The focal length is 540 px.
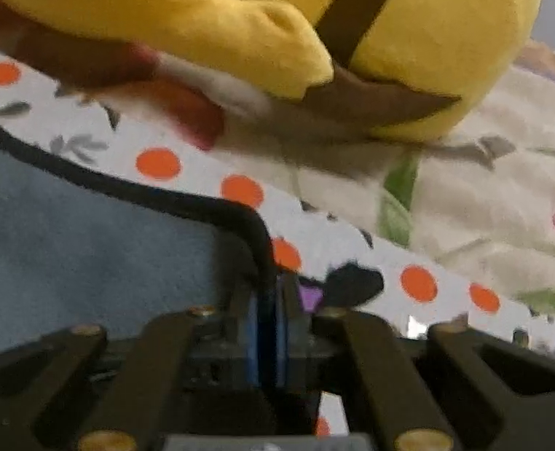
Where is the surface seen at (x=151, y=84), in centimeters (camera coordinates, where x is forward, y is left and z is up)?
(32.4, 7.9, 8.8)

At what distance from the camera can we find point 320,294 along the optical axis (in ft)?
0.752

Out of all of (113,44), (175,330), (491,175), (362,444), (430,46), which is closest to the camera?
(362,444)

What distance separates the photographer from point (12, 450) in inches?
2.14

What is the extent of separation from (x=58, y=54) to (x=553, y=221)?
380 mm

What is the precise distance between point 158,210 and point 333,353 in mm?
100

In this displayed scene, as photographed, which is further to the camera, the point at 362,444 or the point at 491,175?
the point at 491,175

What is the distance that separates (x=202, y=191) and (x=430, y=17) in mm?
158

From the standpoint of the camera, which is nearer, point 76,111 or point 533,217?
point 76,111

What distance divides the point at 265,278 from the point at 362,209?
0.692ft

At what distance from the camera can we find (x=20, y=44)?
309 millimetres

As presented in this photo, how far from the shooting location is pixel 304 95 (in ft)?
0.983

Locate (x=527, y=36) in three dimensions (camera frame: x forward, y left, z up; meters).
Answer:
(0.303, -0.161, 0.117)

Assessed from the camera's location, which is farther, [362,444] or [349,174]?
[349,174]

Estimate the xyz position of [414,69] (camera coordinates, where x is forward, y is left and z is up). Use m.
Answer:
(0.297, -0.080, 0.089)

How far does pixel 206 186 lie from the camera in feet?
0.840

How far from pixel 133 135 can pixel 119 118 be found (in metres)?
0.014

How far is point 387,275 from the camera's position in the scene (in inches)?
10.14

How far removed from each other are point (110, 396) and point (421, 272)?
221 millimetres

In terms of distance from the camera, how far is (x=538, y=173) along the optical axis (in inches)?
16.72

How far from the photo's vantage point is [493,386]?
0.070m

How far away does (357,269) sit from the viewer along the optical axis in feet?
0.821

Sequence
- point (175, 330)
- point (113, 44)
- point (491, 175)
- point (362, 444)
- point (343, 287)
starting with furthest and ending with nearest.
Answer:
point (491, 175)
point (113, 44)
point (343, 287)
point (175, 330)
point (362, 444)
